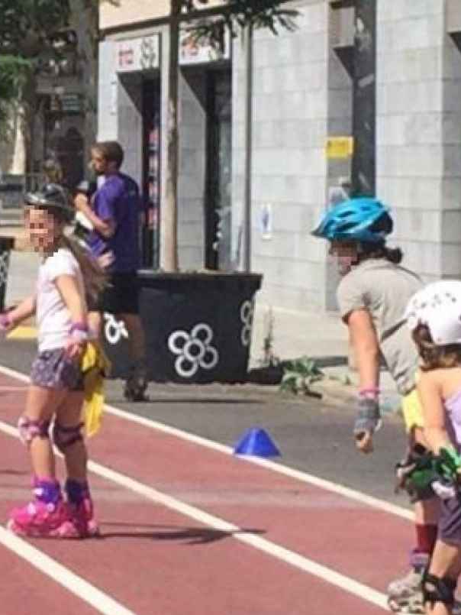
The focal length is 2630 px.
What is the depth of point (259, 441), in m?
17.53
